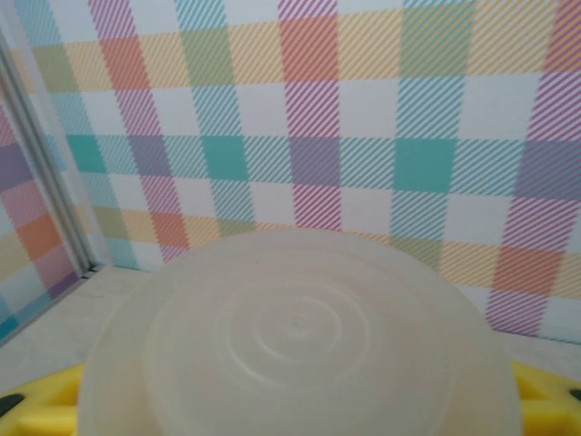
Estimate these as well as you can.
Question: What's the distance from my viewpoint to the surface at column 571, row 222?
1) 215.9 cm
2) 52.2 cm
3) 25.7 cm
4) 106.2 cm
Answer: 2

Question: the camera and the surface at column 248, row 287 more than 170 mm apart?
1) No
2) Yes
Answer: 1

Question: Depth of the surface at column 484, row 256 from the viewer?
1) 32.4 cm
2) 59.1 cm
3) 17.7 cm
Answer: 2

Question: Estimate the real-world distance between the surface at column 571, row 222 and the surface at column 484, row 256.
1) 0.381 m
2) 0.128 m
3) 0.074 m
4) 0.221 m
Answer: 2

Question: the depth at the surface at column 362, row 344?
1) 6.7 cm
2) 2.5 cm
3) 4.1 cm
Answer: 1

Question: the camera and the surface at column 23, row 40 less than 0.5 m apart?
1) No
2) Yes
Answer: 1

